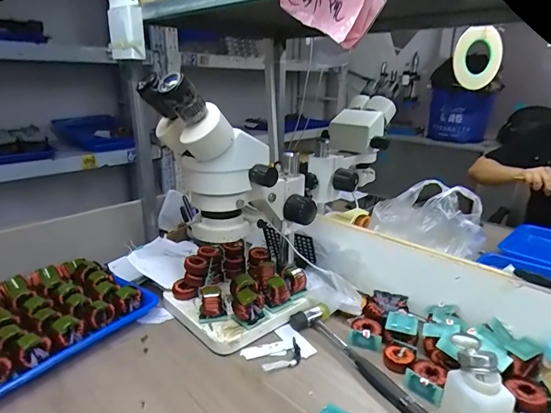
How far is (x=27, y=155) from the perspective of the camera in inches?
51.21

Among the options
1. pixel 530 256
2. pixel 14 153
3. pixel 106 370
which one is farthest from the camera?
pixel 14 153

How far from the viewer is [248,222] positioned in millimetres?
623

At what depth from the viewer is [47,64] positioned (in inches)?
55.32

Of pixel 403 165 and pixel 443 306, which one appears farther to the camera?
pixel 403 165

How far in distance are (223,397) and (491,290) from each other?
1.426 ft

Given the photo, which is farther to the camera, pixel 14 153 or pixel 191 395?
pixel 14 153

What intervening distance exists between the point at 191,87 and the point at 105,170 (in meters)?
1.15

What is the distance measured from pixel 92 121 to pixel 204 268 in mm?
1401

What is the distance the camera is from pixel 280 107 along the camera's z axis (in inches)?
45.47

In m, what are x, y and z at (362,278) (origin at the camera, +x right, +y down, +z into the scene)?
(0.173, 0.142, 0.751)

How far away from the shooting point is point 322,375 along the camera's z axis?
54.6 centimetres

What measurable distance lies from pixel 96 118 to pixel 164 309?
1383 millimetres

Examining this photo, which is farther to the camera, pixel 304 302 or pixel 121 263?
pixel 121 263

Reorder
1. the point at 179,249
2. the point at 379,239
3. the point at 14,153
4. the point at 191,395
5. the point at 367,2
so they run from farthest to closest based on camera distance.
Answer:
the point at 14,153, the point at 179,249, the point at 379,239, the point at 191,395, the point at 367,2

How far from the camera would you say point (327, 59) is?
39.74 inches

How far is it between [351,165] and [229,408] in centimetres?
61.5

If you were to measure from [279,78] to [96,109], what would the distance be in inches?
43.05

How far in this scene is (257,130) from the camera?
7.272ft

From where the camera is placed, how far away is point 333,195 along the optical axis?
872 mm

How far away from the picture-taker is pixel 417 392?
516 mm

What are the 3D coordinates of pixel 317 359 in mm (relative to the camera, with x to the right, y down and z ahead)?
(64, 233, 575)

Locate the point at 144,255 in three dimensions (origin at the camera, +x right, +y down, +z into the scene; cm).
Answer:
(-26.2, 9.9, 75.4)
